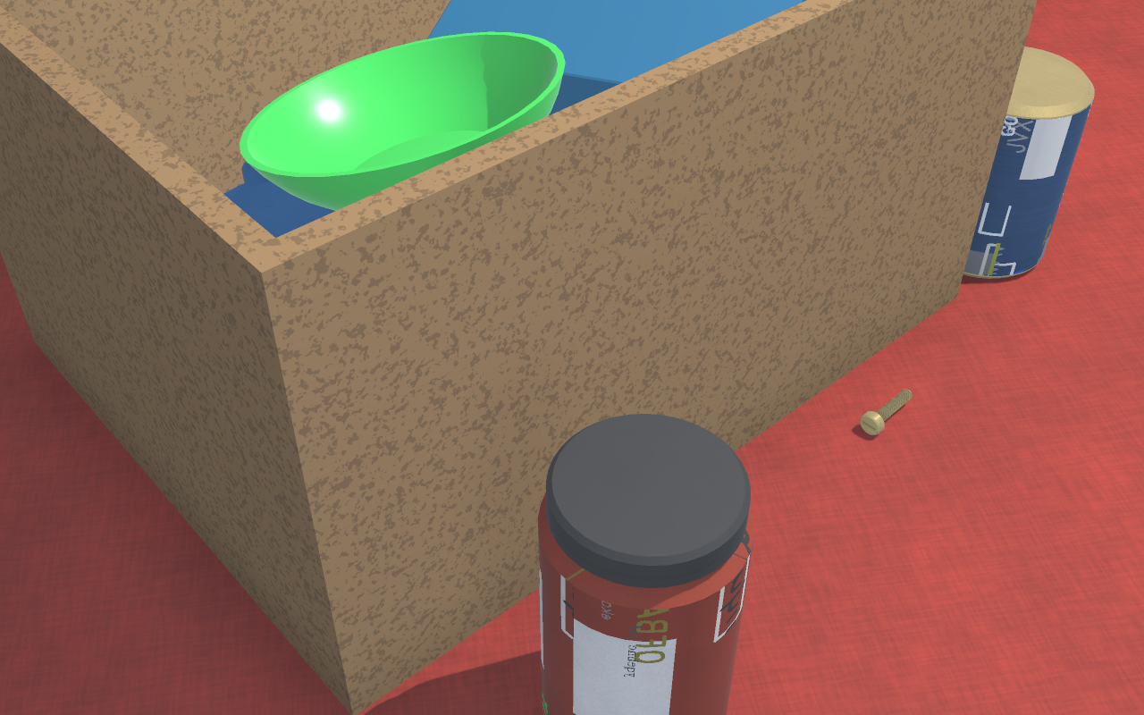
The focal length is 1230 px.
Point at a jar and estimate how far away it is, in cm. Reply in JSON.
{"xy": [643, 569], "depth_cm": 37.9}
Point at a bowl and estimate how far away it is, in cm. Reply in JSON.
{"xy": [400, 113], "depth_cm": 53.3}
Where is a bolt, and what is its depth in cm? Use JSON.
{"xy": [878, 417], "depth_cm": 59.5}
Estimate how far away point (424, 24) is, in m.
0.70
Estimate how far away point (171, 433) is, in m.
0.51
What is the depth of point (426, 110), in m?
0.53
